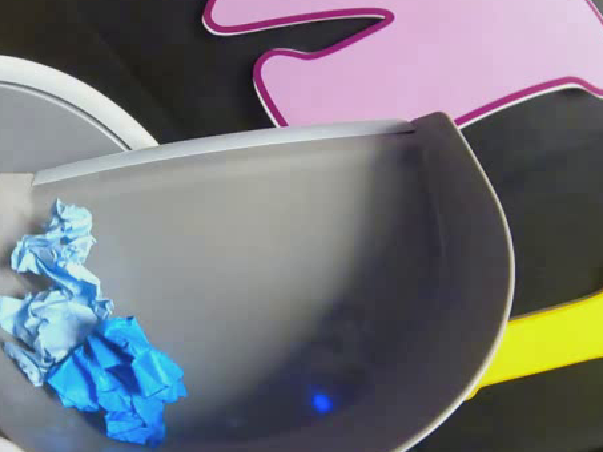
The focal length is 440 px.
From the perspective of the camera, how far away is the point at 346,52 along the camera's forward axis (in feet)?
0.90

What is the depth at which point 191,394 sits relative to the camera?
0.463 ft

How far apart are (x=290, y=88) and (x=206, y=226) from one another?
17.4 cm

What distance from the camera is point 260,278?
162mm

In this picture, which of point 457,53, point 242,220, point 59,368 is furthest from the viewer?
point 457,53

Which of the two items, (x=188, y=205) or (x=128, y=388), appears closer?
(x=128, y=388)

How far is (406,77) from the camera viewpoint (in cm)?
27.8

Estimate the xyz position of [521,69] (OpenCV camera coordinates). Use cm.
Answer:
(16.3, -12.9, 25.7)

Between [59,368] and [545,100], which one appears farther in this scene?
[545,100]

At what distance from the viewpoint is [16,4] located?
0.920ft

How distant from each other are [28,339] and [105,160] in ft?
0.32

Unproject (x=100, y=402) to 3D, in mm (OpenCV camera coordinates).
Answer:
(-71, 72, 129)

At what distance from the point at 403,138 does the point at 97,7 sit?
277 mm

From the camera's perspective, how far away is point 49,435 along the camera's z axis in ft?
0.34

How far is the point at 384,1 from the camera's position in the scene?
251 mm

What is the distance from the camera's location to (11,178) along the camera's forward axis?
6.39 inches

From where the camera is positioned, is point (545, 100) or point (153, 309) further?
point (545, 100)

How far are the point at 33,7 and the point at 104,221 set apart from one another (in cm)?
29.4

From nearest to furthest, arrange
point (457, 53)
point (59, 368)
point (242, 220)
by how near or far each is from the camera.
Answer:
point (59, 368), point (242, 220), point (457, 53)

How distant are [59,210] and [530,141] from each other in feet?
1.03

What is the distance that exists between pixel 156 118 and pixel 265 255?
8.83 inches

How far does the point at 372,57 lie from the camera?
0.900 ft

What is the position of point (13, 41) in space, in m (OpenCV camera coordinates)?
(-0.254, -0.214, 0.303)
